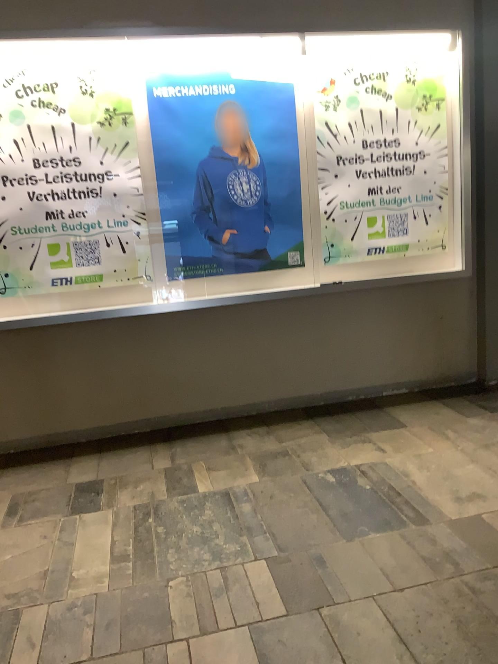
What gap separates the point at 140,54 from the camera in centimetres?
294

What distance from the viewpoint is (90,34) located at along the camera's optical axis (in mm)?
2848

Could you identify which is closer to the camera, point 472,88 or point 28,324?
point 28,324

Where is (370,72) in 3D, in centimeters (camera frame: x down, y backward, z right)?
(-148, -324, 72)

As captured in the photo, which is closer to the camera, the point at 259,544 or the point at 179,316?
the point at 259,544

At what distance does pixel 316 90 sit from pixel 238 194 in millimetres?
749

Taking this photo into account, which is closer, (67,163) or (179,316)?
(67,163)

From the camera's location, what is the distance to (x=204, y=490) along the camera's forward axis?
8.33 ft

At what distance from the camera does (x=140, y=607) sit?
177cm

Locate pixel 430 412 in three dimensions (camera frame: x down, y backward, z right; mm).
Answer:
(515, -3250, 1073)

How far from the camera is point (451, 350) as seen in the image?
146 inches

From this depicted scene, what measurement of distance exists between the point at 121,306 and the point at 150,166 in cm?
79

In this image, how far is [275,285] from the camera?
331 centimetres

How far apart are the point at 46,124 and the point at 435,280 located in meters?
2.49

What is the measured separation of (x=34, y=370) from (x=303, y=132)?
207 centimetres

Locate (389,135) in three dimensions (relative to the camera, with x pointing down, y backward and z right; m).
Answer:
(-1.14, -3.33, 0.85)

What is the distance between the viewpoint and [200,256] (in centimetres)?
321

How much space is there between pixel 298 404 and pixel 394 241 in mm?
1189

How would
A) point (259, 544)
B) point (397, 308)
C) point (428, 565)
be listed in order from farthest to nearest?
point (397, 308)
point (259, 544)
point (428, 565)

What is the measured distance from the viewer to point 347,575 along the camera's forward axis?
1.84 metres

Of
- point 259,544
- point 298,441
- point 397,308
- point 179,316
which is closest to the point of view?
point 259,544

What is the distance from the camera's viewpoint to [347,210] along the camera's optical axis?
3361mm

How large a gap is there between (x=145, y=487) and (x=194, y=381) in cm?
90
